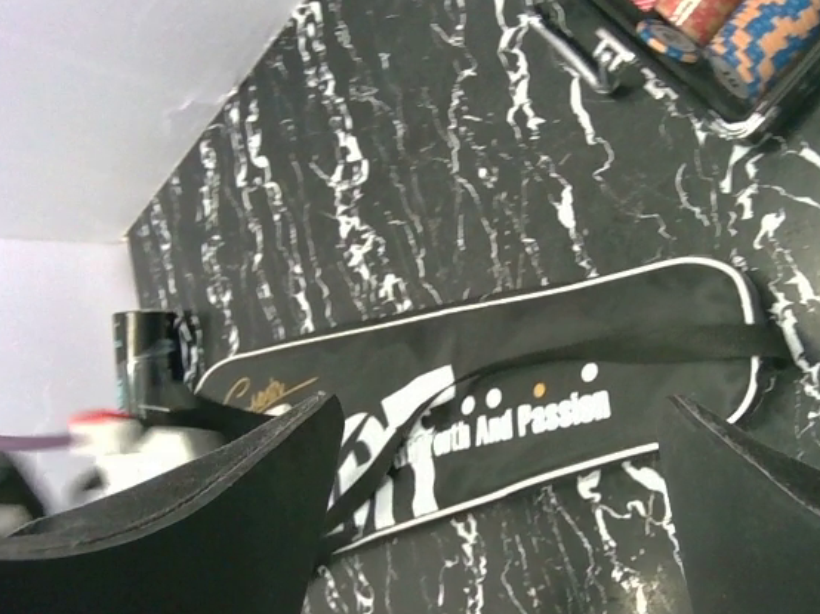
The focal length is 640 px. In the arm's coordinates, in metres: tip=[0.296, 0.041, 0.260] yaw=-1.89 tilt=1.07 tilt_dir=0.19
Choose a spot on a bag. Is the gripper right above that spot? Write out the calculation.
Bag: at (538, 370)
Spot straight below the gripper: (813, 368)
Offset right in the picture ≈ -0.154 m
Offset up in the picture ≈ -0.006 m
Picture right, in the arm's axes = (cos(yaw), sin(yaw)) = (cos(-1.89), sin(-1.89)) = (-0.314, -0.949)
Picture up, in the arm's axes = (-sin(yaw), cos(yaw)) = (0.949, -0.314)
Move = offset right × picture right + offset up × picture up = -0.154 × (-0.314, -0.949) + (-0.006) × (0.949, -0.314) = (0.043, 0.148) m
New position = tip + move = (0.296, 0.041) + (0.043, 0.148) = (0.339, 0.189) m
Length of the move = √(0.043² + 0.148²) = 0.154 m
Lined up (within 0.02 m)? 0.154 ≥ 0.02, so no
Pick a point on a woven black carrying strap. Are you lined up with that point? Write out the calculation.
Woven black carrying strap: at (699, 342)
Spot straight below the gripper: (813, 368)
Offset right in the picture ≈ -0.046 m
Offset up in the picture ≈ 0.013 m
Picture right, in the arm's axes = (cos(yaw), sin(yaw)) = (cos(-1.89), sin(-1.89)) = (-0.314, -0.949)
Picture up, in the arm's axes = (-sin(yaw), cos(yaw)) = (0.949, -0.314)
Move = offset right × picture right + offset up × picture up = -0.046 × (-0.314, -0.949) + 0.013 × (0.949, -0.314) = (0.027, 0.040) m
New position = tip + move = (0.296, 0.041) + (0.027, 0.040) = (0.323, 0.081) m
Length of the move = √(0.027² + 0.040²) = 0.048 m
Lined up (within 0.02 m)? 0.048 ≥ 0.02, so no
